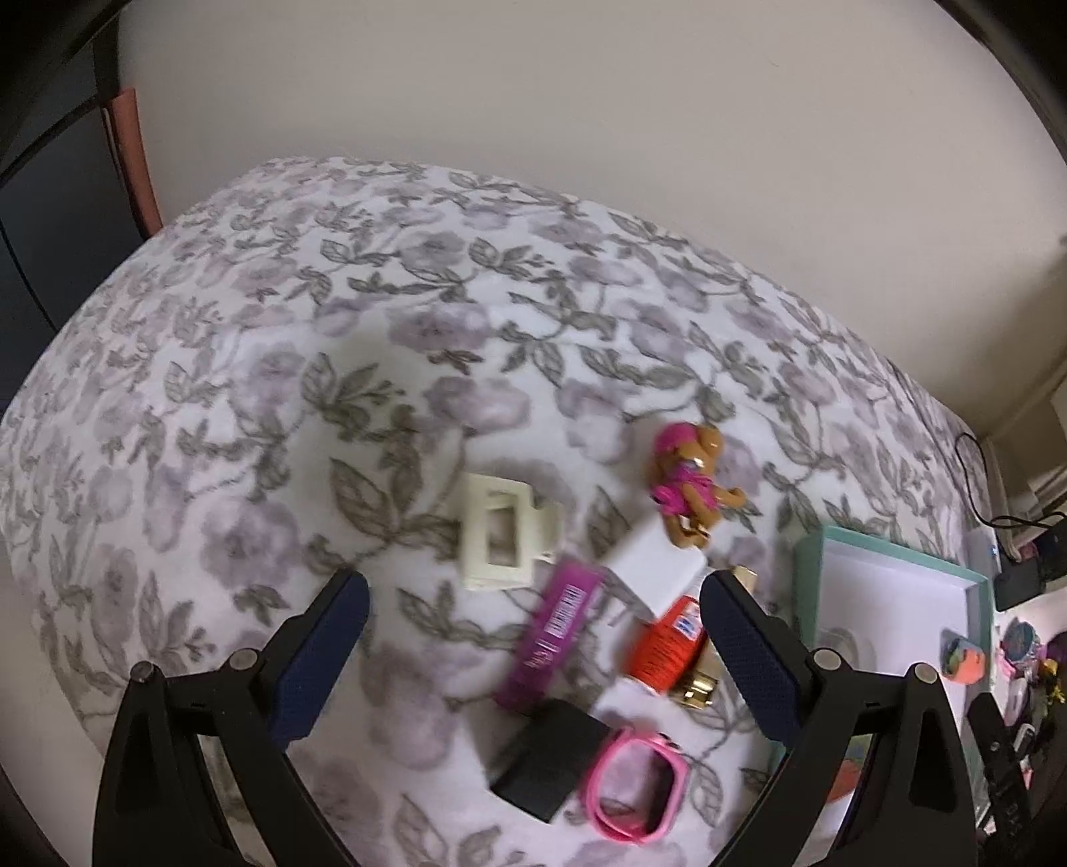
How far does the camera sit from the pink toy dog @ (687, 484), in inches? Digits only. 7.5
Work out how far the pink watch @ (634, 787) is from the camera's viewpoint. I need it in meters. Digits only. 0.154
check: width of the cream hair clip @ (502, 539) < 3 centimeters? No.
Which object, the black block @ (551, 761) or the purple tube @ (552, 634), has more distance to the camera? purple tube
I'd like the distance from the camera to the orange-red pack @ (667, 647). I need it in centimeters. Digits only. 17.6
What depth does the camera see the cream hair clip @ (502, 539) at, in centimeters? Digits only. 20.7
